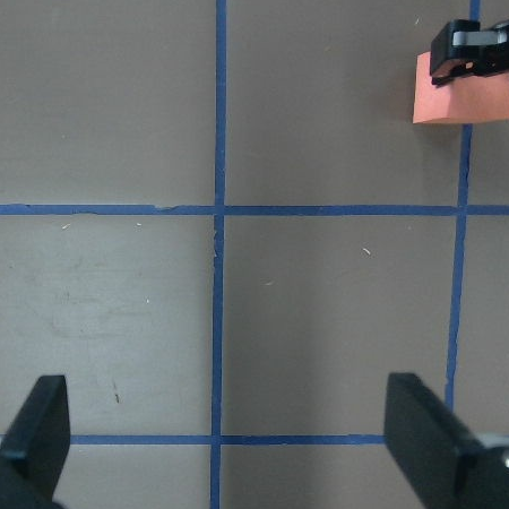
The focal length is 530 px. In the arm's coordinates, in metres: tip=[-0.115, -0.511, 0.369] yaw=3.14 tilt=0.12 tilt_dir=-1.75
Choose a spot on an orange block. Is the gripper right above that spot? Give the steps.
Orange block: pixel (474, 100)
Where the gripper would land: (201, 264)
Gap right in the image: about 0.232 m
Gap up in the image: about 0.141 m
Image right, in the arm's axes = (cos(yaw), sin(yaw)) = (cos(3.14), sin(3.14)) = (-1.000, 0.002)
Image up, in the arm's axes = (-sin(yaw), cos(yaw)) = (-0.002, -1.000)
Move = gap right * image right + gap up * image up = 0.232 * (-1.000, 0.002) + 0.141 * (-0.002, -1.000) = (-0.232, -0.141) m
Target = tip + move = (-0.115, -0.511) + (-0.232, -0.141) = (-0.347, -0.652) m
Distance to move = sqrt((-0.232)^2 + (-0.141)^2) = 0.271 m
Lined up (within 0.02 m)? 0.271 >= 0.02, so no
